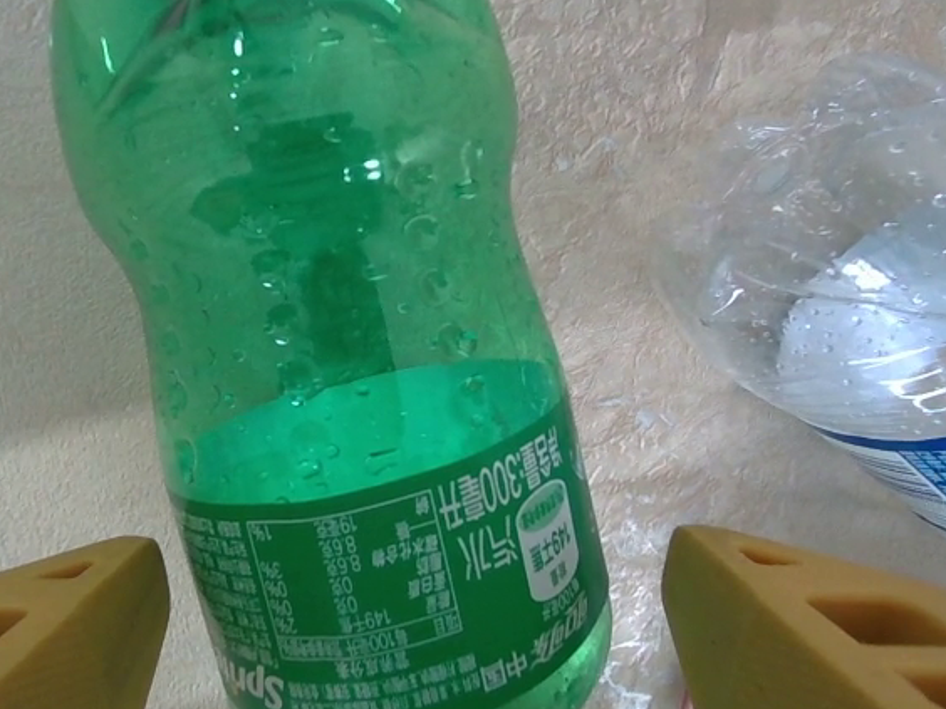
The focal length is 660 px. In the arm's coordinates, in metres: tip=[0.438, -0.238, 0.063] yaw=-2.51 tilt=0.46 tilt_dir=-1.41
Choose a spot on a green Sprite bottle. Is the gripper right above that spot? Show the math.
Green Sprite bottle: pixel (327, 309)
Where the gripper would land: (409, 559)
Offset right in the picture ≈ -0.013 m
Offset up in the picture ≈ 0.037 m
Picture right, in the arm's axes = (cos(yaw), sin(yaw)) = (cos(-2.51), sin(-2.51)) = (-0.807, -0.590)
Picture up, in the arm's axes = (-sin(yaw), cos(yaw)) = (0.590, -0.807)
Move = offset right * picture right + offset up * picture up = -0.013 * (-0.807, -0.590) + 0.037 * (0.590, -0.807) = (0.032, -0.022) m
Goal = tip + move = (0.438, -0.238) + (0.032, -0.022) = (0.470, -0.260) m
Distance to move = sqrt(0.032^2 + (-0.022)^2) = 0.039 m
Lined up (within 0.02 m)? 0.039 >= 0.02, so no
